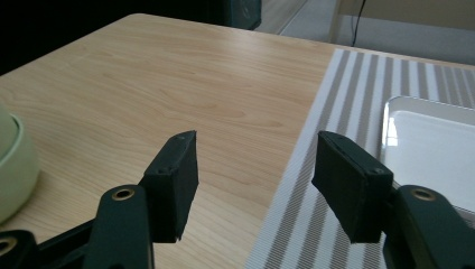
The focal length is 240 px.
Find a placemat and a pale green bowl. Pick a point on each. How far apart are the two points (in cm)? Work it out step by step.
Placemat: pixel (303, 241), depth ≈ 20.0 cm
Pale green bowl: pixel (18, 160), depth ≈ 21.3 cm
Difference in the image plane ≈ 25.5 cm
Depth difference = 21.3 - 20.0 = 1.3 cm
Total distance = sqrt(difference in the image plane^2 + depth difference^2) = sqrt(25.5^2 + 1.3^2) = 25.5 cm
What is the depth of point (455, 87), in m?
0.338
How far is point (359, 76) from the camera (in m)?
0.366
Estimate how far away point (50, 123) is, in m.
0.318
